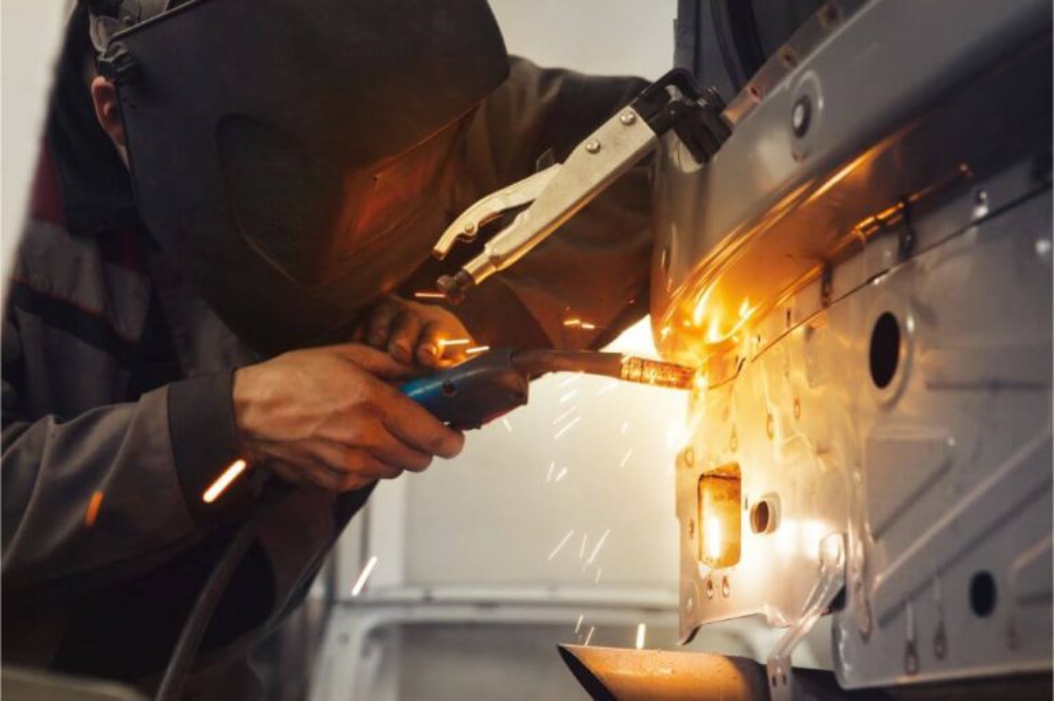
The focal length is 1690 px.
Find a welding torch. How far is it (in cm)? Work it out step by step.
Pixel: (515, 376)
Endpoints: (400, 390), (691, 368)
Apparent size = √((691 − 400)² + (390 − 368)²) = 292 px
Real size ≈ 16.5 cm
Depth = focal length × real size / apparent size = 1690 × 16.5 / 292 = 95.5 cm
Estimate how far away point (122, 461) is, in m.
0.97
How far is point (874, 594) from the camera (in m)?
0.72
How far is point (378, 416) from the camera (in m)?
0.98
